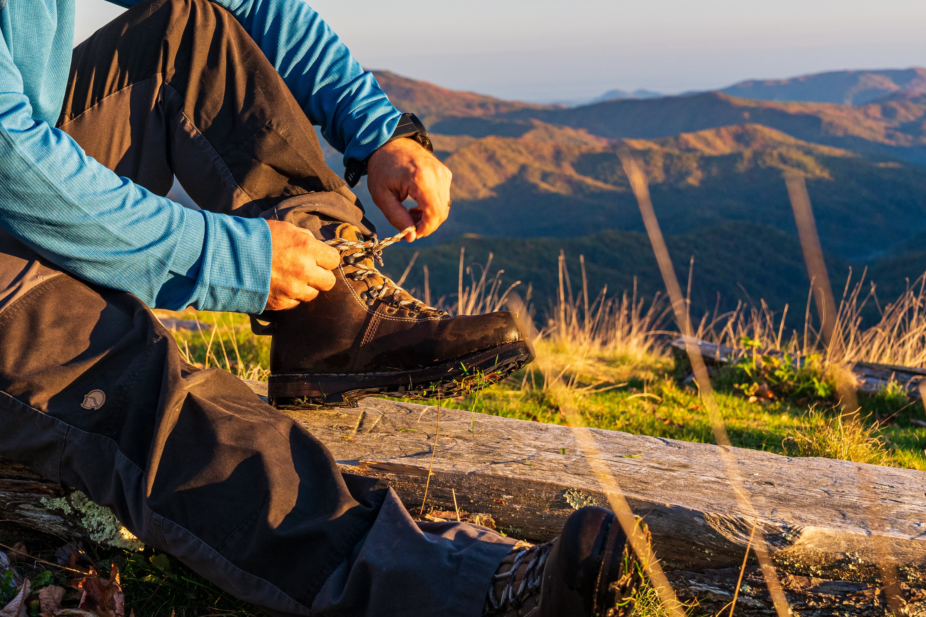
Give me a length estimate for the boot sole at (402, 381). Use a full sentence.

From one end to the other, the boot sole at (402, 381) is roughly 292 millimeters.

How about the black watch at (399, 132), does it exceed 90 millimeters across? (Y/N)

N

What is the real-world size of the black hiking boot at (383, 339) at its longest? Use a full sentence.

The true length of the black hiking boot at (383, 339), not its pixel size, is 285 millimeters.

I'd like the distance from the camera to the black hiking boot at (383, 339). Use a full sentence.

Measured from the camera, the black hiking boot at (383, 339) is 899 millimeters away.

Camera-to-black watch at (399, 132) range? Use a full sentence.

The picture puts the black watch at (399, 132) at a depth of 997 millimeters.

